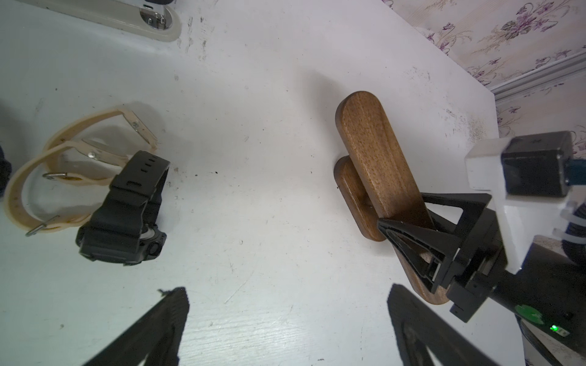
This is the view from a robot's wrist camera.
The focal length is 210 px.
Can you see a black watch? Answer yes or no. yes
